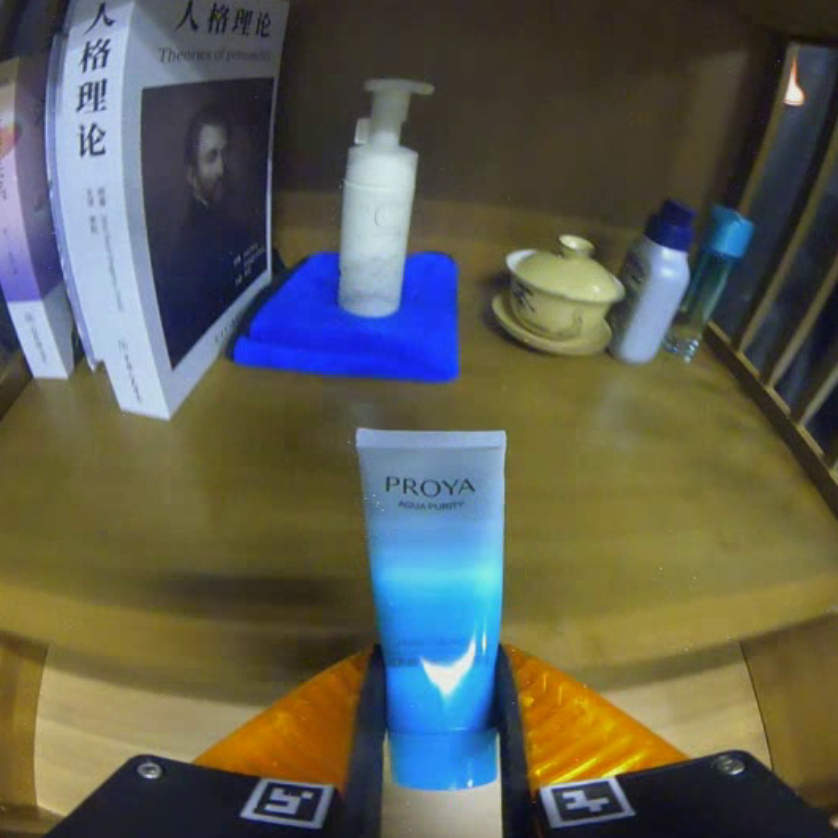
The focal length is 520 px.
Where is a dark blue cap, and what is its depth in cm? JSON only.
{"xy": [672, 220], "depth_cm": 28.2}
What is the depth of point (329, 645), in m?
0.182
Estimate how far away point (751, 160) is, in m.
0.319
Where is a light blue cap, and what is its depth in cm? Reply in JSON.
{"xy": [441, 761], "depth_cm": 11.3}
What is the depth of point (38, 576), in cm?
17.2
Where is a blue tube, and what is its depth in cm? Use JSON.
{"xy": [434, 473], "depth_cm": 12.0}
